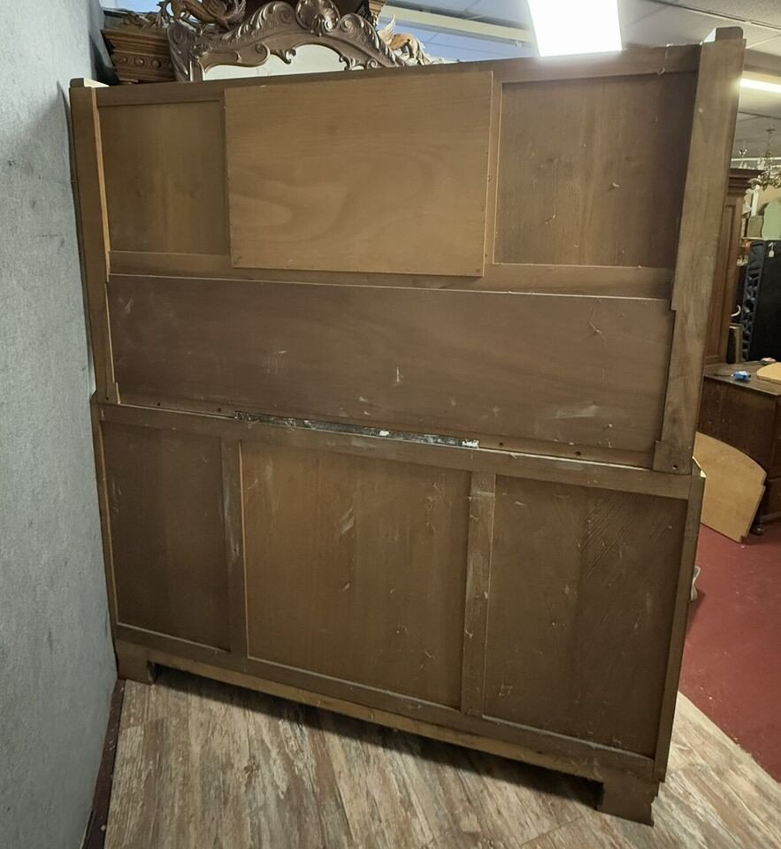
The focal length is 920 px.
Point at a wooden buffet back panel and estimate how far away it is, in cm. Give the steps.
Position in the image: (414, 250)
Opposite edges: (100, 246), (706, 250)
Span in the image = √((706 − 100)² + (250 − 246)²) = 606 px
True span ≈ 152.1 cm
Distance = focal length × true span / span in the image = 920 × 152.1 / 606 = 230.9 cm
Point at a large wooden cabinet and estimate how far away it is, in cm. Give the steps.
Position in the image: (410, 388)
Opposite edges: (341, 80), (506, 754)
Span in the image = √((506 − 341)² + (754 − 80)²) = 694 px
True span ≈ 181.9 cm
Distance = focal length × true span / span in the image = 920 × 181.9 / 694 = 241.1 cm
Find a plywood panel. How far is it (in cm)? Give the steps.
Position in the image: (401, 356)
Opposite edges: (113, 334), (666, 374)
Span in the image = √((666 − 113)² + (374 − 334)²) = 554 px
True span ≈ 143.2 cm
Distance = focal length × true span / span in the image = 920 × 143.2 / 554 = 237.8 cm
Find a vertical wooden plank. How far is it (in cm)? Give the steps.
Position in the image: (700, 246)
Opposite edges: (671, 469), (721, 37)
Span in the image = √((721 − 671)² + (469 − 37)²) = 435 px
True span ≈ 98.8 cm
Distance = focal length × true span / span in the image = 920 × 98.8 / 435 = 209.0 cm
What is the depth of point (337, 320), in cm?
241.5
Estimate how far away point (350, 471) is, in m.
2.527
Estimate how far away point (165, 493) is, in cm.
274.1
